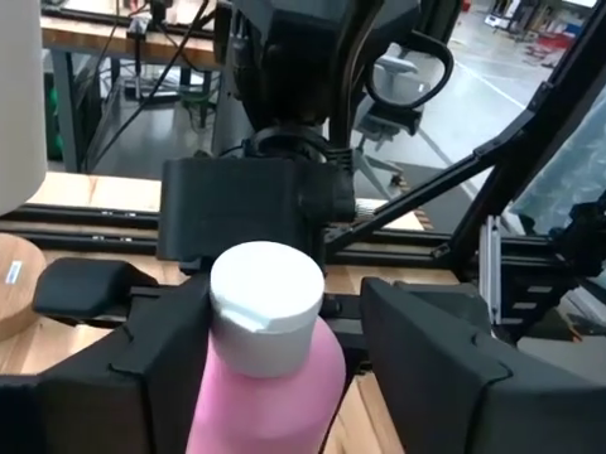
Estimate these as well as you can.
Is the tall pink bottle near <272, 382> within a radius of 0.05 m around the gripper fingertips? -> yes
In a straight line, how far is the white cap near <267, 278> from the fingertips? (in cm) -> 1.5
